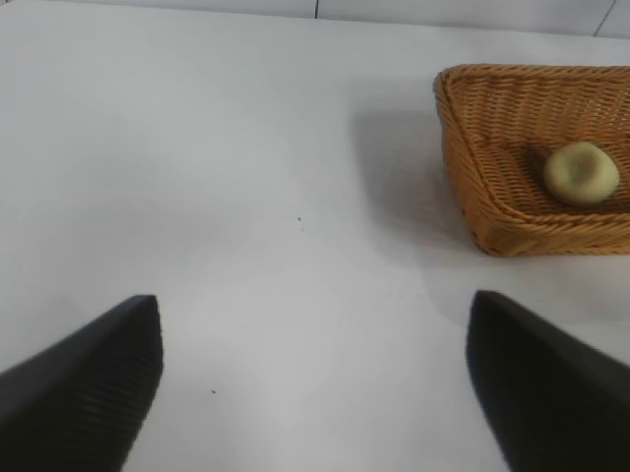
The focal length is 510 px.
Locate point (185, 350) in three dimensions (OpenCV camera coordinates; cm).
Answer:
(-9.6, 9.1, 36.2)

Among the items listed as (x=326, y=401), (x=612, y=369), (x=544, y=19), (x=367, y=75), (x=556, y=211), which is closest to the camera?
(x=612, y=369)

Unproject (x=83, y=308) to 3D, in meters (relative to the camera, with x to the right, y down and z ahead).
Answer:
(-0.175, 0.063, 0.376)

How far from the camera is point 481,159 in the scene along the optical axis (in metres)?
0.50

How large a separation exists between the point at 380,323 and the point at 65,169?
0.31 meters

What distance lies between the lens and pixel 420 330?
0.39 m

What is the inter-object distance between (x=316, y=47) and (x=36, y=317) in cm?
42.5

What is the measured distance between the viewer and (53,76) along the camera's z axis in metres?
0.54

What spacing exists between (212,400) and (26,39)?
0.48 meters

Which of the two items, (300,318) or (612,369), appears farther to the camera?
(300,318)

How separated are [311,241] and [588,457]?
1.191ft

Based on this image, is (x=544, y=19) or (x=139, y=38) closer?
(x=139, y=38)

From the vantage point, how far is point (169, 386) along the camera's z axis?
0.34 m

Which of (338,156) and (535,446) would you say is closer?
(535,446)

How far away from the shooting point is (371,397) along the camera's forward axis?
0.35 m

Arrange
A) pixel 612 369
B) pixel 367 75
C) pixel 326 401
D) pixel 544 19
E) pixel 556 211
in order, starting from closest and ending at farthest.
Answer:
1. pixel 612 369
2. pixel 326 401
3. pixel 556 211
4. pixel 367 75
5. pixel 544 19

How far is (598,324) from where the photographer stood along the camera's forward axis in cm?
40.8

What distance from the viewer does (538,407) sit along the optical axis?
0.09m

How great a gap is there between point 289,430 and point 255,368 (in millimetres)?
49

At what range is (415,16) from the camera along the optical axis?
0.68 meters

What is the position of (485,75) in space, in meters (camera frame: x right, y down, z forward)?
(0.151, -0.136, 0.469)

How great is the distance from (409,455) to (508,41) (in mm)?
546

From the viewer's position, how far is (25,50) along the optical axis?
0.56m
